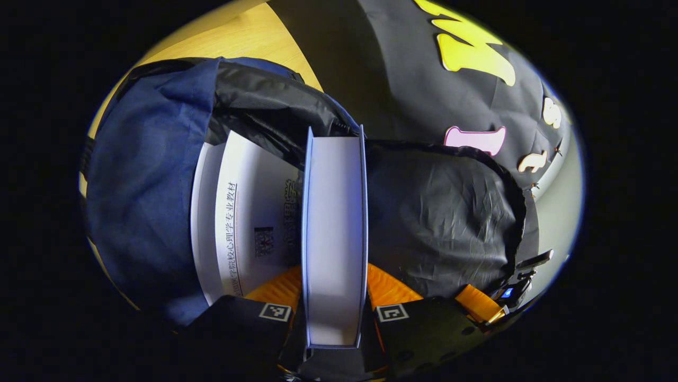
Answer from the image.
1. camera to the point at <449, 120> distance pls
Depth: 36.2 cm.
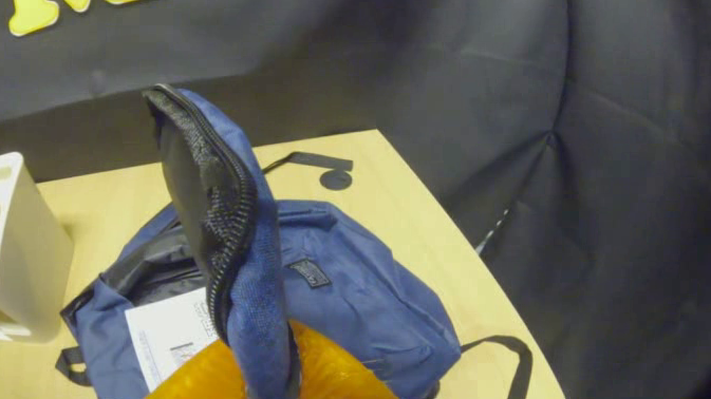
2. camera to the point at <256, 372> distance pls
Depth: 8.5 cm.
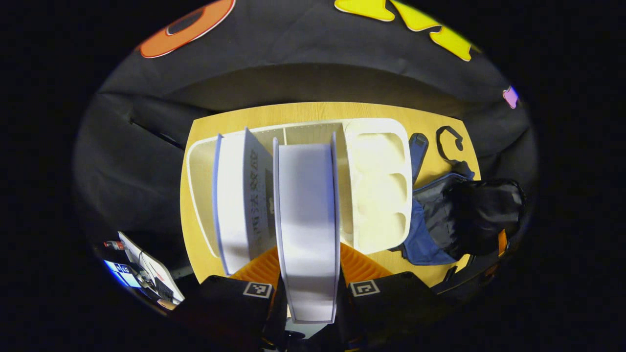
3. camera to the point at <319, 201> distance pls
Depth: 9.9 cm.
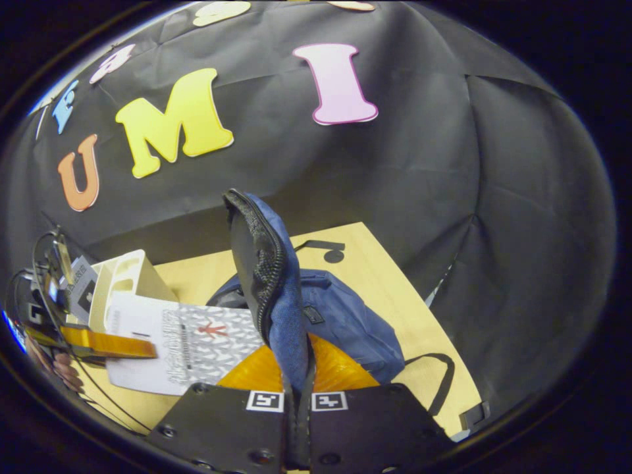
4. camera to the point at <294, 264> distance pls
Depth: 9.8 cm.
